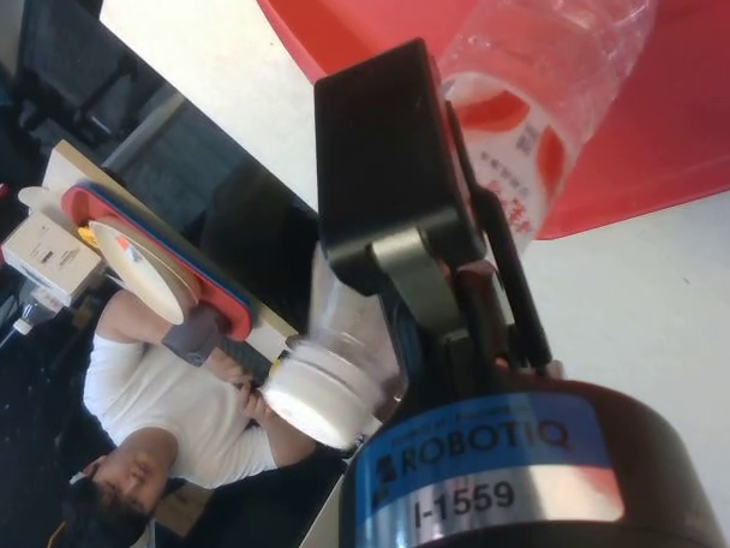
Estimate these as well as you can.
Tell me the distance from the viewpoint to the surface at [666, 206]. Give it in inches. 14.9 inches.
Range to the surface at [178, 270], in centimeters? 121.0 centimeters.
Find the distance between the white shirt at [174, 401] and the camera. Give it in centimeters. 187.8 centimeters.
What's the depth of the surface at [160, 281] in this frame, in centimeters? 122.7 centimeters.
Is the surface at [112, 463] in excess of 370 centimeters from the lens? No.
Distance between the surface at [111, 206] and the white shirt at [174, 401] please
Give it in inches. 32.8 inches.
